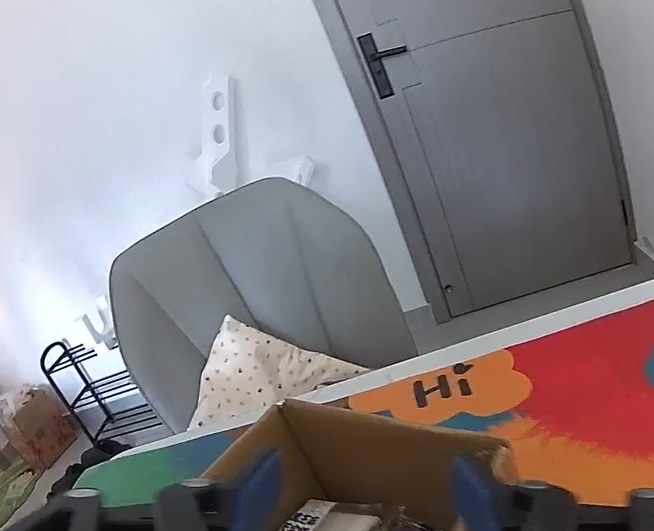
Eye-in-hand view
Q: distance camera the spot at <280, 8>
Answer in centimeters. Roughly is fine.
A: 167
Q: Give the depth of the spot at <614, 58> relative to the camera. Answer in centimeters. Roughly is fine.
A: 147
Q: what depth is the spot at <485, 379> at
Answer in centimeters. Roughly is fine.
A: 43
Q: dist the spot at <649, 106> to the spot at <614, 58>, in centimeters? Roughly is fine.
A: 24
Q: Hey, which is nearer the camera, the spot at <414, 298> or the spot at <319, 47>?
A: spot at <319, 47>
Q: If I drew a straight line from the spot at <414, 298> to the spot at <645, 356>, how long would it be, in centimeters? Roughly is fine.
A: 165
